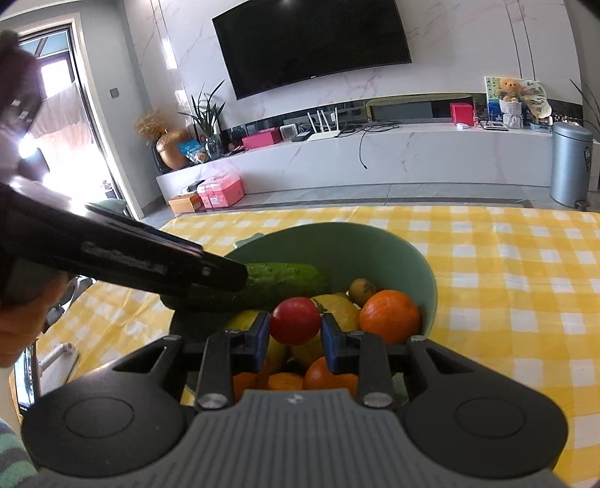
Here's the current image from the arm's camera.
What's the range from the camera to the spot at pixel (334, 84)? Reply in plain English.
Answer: The distance between the lens and the spot at pixel (334, 84) is 1.5 metres.
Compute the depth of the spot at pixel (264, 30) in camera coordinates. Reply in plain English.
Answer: The scene depth at the spot at pixel (264, 30) is 1.4 metres.
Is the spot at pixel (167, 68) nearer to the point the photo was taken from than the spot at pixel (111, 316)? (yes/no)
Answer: no
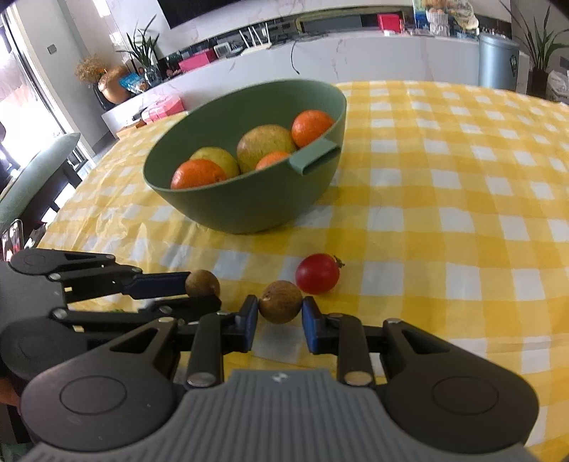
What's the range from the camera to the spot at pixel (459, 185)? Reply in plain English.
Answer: The distance between the lens and the spot at pixel (459, 185) is 0.2 metres.
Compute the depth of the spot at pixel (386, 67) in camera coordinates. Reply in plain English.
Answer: The scene depth at the spot at pixel (386, 67) is 1.2 metres.
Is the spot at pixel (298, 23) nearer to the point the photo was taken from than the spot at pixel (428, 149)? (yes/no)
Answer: no
